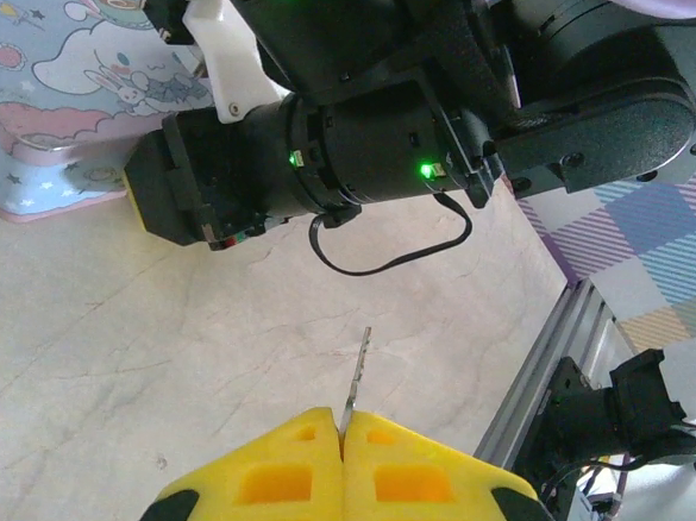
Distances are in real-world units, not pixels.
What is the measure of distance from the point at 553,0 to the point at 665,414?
369mm

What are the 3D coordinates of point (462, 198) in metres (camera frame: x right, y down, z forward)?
(0.141, -0.077, 0.579)

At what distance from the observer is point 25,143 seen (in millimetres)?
194

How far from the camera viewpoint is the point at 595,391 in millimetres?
466

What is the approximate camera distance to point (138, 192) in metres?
0.248

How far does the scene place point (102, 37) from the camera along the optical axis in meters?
0.243

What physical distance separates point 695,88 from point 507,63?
5.6 centimetres

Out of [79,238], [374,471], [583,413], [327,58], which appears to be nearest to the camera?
[374,471]

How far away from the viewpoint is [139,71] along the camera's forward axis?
24.8 centimetres

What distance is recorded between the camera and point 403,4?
0.142 m

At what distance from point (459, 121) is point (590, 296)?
2.107ft

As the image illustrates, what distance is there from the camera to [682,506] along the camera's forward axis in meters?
0.598

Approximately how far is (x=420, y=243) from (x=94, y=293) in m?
0.313

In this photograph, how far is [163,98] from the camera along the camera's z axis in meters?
0.250

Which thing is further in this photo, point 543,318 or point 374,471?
point 543,318

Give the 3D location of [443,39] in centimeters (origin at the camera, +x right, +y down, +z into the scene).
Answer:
(2.9, -6.8, 14.3)

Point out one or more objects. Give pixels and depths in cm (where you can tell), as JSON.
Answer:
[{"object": "tin", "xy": [62, 82], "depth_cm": 21.6}, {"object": "key", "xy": [357, 374]}]

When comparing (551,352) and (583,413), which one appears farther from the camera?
(551,352)
